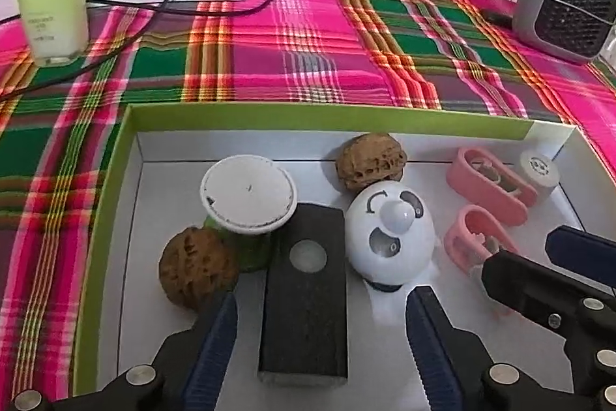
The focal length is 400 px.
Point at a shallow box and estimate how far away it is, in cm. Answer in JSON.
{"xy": [106, 208], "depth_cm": 12.4}
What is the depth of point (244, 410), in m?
0.118
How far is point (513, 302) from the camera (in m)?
0.126
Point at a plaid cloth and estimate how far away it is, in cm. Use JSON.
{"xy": [295, 58], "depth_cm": 25.1}
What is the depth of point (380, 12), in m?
0.332
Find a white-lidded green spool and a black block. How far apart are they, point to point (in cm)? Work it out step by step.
White-lidded green spool: pixel (248, 201), depth ≈ 13.3 cm
Black block: pixel (305, 293), depth ≈ 12.7 cm
Difference across the image ≈ 3.5 cm
Depth difference = 13.3 - 12.7 = 0.6 cm
Total distance = sqrt(difference across the image^2 + depth difference^2) = sqrt(3.5^2 + 0.6^2) = 3.6 cm
